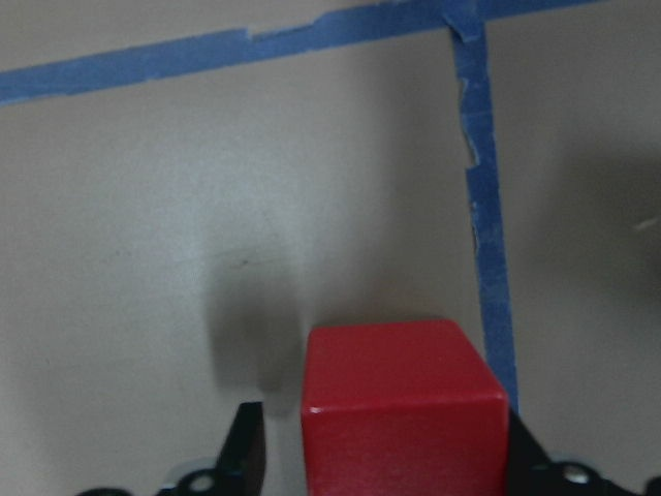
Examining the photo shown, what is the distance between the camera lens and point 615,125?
14.8 centimetres

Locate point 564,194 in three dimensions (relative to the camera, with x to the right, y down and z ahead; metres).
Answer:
(0.074, -0.018, 0.153)

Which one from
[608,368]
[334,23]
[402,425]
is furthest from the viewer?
[608,368]

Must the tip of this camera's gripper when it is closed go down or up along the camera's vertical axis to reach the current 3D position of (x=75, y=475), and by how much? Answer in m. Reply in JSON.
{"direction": "down", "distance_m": 0.024}

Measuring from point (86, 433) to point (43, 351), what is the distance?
0.033m

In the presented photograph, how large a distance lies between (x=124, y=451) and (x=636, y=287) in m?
0.185

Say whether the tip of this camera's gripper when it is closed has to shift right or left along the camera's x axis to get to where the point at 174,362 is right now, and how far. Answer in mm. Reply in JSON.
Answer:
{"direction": "left", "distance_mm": 67}

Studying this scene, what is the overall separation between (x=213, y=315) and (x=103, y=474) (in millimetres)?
74

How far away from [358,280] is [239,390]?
0.057 metres

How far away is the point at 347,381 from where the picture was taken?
122mm

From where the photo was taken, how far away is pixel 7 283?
0.511 feet

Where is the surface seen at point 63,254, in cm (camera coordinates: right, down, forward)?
(-8.7, 0.2, 15.4)

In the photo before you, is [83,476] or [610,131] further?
[83,476]

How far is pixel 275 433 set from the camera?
6.66 inches

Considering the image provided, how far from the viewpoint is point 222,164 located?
0.149 metres

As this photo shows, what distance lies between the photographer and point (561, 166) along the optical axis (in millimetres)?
151

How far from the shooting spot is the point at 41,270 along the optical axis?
155 millimetres

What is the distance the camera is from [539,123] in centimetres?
14.8

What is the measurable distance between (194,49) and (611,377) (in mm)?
175

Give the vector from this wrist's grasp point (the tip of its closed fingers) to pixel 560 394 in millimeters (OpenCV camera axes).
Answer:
(67, -7, 8)

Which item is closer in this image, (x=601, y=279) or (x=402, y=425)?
(x=402, y=425)

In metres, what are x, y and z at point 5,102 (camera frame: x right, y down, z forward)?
(-0.099, -0.044, 0.144)

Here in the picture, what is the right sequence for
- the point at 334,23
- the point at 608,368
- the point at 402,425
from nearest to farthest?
the point at 402,425
the point at 334,23
the point at 608,368

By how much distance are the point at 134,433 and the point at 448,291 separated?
120 millimetres

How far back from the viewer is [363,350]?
140mm

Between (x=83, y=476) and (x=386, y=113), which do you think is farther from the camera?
(x=83, y=476)

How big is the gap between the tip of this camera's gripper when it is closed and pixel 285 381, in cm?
3.2
